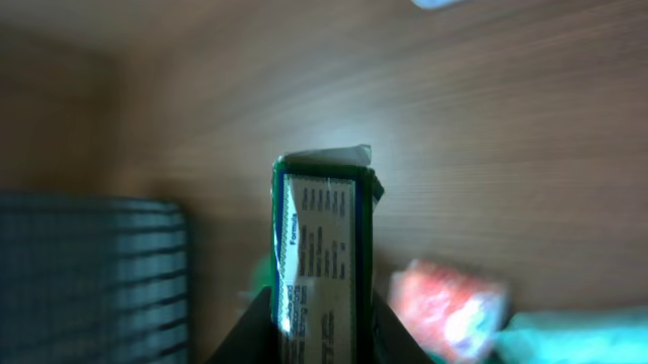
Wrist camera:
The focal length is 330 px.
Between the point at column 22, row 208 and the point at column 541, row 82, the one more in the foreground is the point at column 541, row 82.
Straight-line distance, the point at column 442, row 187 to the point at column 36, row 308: 0.43 meters.
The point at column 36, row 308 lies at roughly 0.34 meters from the camera.
